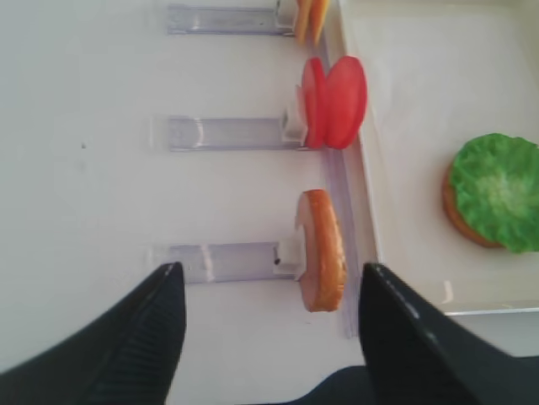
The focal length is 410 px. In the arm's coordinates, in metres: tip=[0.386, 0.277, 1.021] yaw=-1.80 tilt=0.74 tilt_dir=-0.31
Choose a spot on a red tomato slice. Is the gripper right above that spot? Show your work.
Red tomato slice: at (345, 82)
Going straight down, the gripper lands at: (249, 318)
Offset right in the image ≈ 0.081 m
Offset up in the image ≈ 0.190 m
Image right, in the arm's axes = (cos(yaw), sin(yaw)) = (cos(-1.80), sin(-1.80)) = (-0.227, -0.974)
Image up, in the arm's axes = (-sin(yaw), cos(yaw)) = (0.974, -0.227)
Move = offset right × image right + offset up × image up = 0.081 × (-0.227, -0.974) + 0.190 × (0.974, -0.227) = (0.167, -0.122) m
New position = tip + move = (0.386, 0.277) + (0.167, -0.122) = (0.553, 0.155) m
Length of the move = √(0.167² + (-0.122)²) = 0.207 m
Lined up (within 0.02 m)? 0.207 ≥ 0.02, so no
